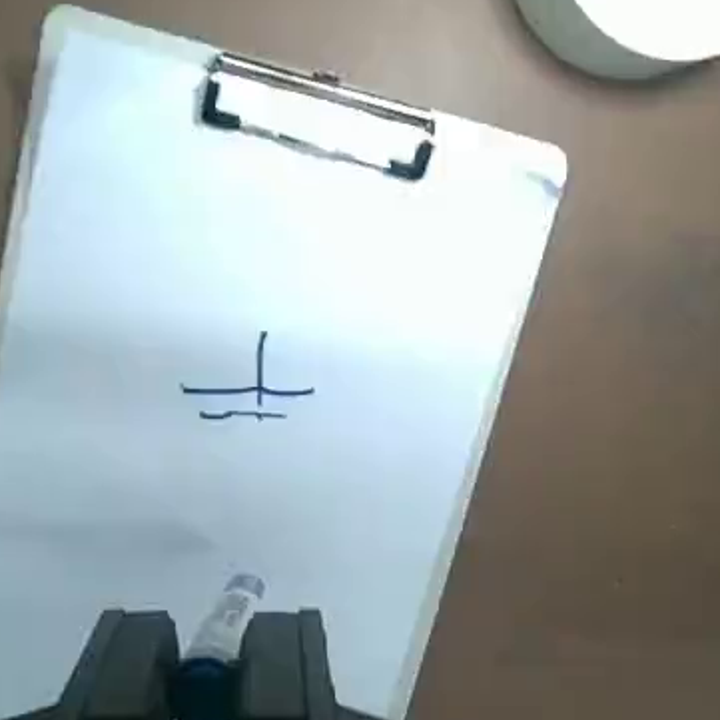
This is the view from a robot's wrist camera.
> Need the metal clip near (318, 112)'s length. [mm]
95 mm
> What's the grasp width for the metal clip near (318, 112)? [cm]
2.7 cm
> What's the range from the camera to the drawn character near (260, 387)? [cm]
33.2 cm
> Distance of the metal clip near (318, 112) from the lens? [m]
0.308 m
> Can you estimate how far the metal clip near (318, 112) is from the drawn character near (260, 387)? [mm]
114 mm
